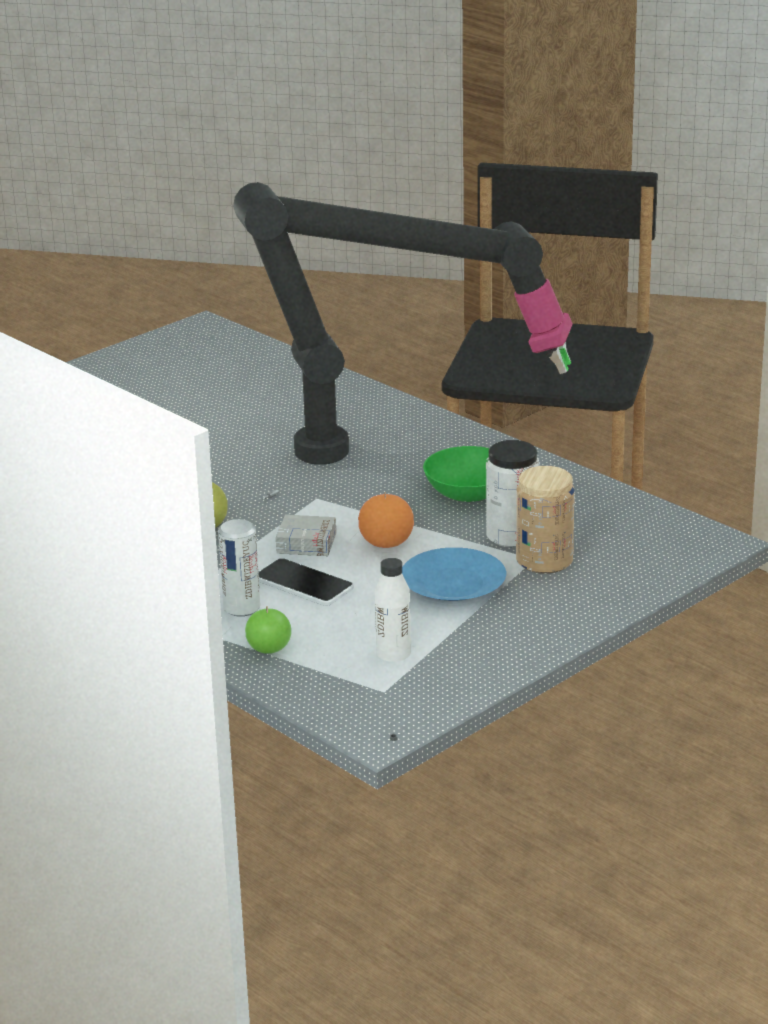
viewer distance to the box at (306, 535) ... 3.17m
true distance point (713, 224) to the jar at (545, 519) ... 3.42m
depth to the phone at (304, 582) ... 3.09m
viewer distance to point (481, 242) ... 3.40m
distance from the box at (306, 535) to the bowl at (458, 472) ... 0.33m
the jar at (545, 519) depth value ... 3.06m
